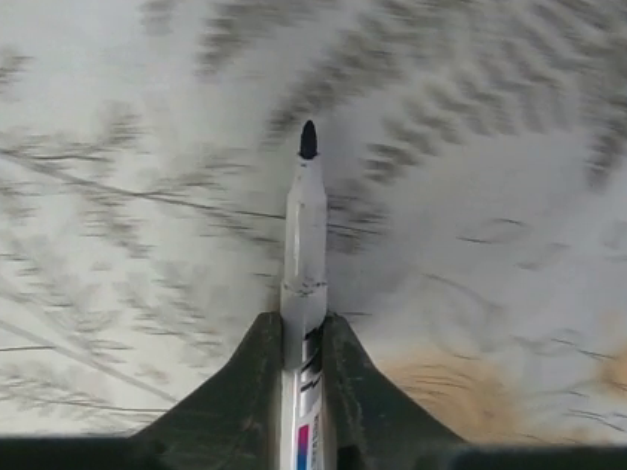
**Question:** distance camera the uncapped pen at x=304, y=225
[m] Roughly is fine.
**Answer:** 0.13 meters.

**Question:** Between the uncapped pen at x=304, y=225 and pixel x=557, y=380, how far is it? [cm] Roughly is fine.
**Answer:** 7 centimeters.

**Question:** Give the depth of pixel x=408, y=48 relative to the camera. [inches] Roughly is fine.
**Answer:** 5 inches.

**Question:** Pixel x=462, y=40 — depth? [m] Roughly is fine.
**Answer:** 0.12 meters.

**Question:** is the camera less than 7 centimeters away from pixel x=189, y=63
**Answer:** Nope.

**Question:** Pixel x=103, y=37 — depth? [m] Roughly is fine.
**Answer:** 0.12 meters.

